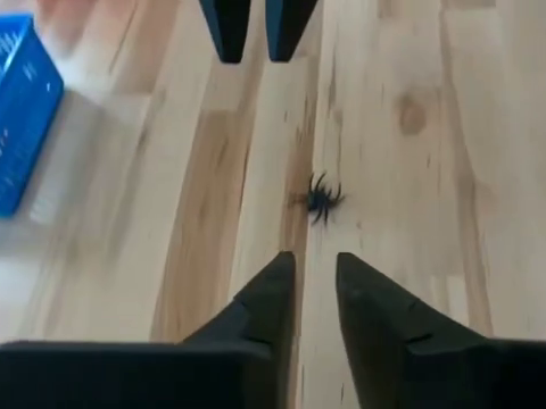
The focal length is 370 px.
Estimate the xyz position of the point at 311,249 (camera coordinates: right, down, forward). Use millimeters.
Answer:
(23, 27, 220)

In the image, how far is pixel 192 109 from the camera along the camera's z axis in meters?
0.284

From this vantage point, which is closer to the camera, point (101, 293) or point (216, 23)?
point (216, 23)

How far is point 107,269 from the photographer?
0.239 meters

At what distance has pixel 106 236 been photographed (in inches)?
9.83

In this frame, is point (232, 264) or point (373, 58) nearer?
point (232, 264)

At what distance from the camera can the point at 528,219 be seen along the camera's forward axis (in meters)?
0.203

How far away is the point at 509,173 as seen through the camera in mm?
216

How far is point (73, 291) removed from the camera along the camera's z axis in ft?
0.777

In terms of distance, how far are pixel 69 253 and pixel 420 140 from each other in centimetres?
24.4

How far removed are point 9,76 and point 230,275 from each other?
20.4cm

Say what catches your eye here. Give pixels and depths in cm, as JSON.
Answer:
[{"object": "spider", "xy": [320, 199], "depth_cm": 23.2}]

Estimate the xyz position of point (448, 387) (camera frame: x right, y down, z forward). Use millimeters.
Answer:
(23, 24, 47)

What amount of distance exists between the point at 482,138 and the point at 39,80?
0.322 m

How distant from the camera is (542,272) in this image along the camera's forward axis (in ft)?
0.624

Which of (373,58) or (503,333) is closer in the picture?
(503,333)

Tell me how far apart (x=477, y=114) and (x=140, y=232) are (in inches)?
9.28

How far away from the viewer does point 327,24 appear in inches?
11.66
